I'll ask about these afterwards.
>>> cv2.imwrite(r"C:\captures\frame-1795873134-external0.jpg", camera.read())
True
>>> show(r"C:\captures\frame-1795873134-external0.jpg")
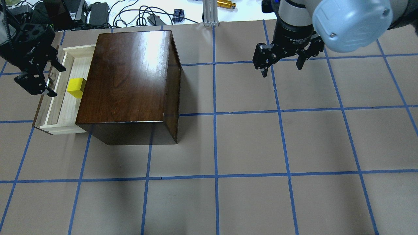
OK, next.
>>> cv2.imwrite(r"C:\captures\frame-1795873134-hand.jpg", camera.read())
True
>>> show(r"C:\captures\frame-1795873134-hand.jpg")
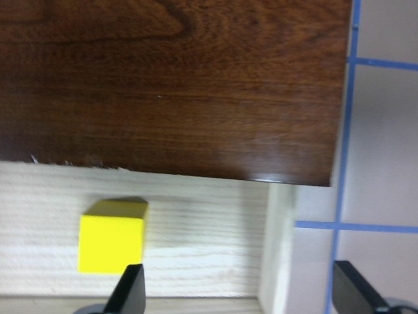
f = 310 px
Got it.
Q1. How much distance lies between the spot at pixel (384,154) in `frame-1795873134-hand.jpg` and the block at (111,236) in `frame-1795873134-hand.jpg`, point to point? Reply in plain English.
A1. The vector from the spot at pixel (384,154) in `frame-1795873134-hand.jpg` to the block at (111,236) in `frame-1795873134-hand.jpg` has a length of 40.3cm.

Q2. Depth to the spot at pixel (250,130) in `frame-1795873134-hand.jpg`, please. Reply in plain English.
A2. The camera is separated from the spot at pixel (250,130) in `frame-1795873134-hand.jpg` by 21.8cm.

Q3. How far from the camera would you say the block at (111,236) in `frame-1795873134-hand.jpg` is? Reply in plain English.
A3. The block at (111,236) in `frame-1795873134-hand.jpg` appears at a camera distance of 26.0cm.

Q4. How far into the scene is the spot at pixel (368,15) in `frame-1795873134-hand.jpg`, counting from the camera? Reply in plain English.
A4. Judging by eye, the spot at pixel (368,15) in `frame-1795873134-hand.jpg` is 44.0cm from the camera.

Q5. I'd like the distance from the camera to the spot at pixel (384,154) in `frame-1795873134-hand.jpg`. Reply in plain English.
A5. In camera coordinates, the spot at pixel (384,154) in `frame-1795873134-hand.jpg` has a depth of 45.7cm.

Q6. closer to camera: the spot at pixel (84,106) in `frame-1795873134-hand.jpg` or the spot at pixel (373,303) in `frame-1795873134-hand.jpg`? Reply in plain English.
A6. Looking at the spot at pixel (84,106) in `frame-1795873134-hand.jpg` and the spot at pixel (373,303) in `frame-1795873134-hand.jpg`, the camera sits closer to the spot at pixel (373,303) in `frame-1795873134-hand.jpg`.

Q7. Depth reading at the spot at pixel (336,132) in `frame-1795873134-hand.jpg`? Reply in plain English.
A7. Along the camera's viewing axis, the spot at pixel (336,132) in `frame-1795873134-hand.jpg` is 22.4cm out.

